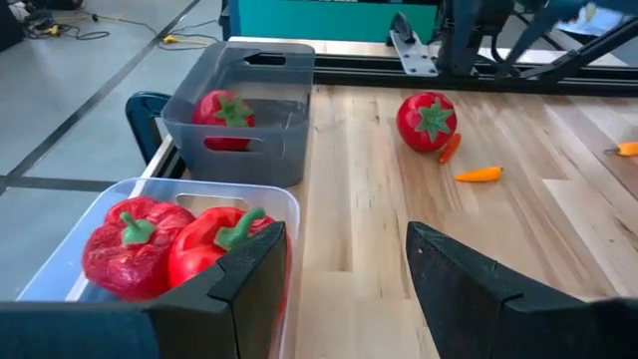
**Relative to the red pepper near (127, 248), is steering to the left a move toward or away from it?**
toward

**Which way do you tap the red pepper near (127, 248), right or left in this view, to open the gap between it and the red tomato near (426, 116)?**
left

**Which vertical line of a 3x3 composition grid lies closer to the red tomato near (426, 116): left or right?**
right

